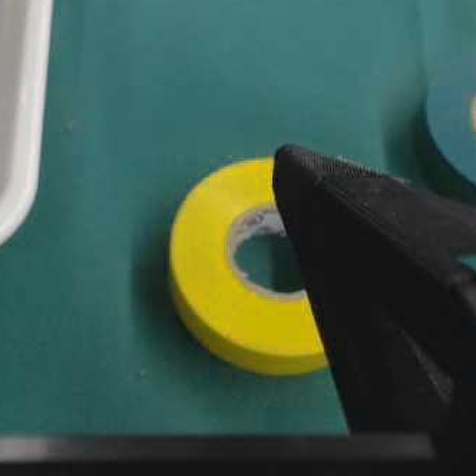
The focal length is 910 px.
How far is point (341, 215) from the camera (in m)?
0.131
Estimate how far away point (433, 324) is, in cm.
10.3
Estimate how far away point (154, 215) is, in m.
0.340
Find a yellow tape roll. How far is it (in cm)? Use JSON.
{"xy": [258, 329], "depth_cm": 29.4}
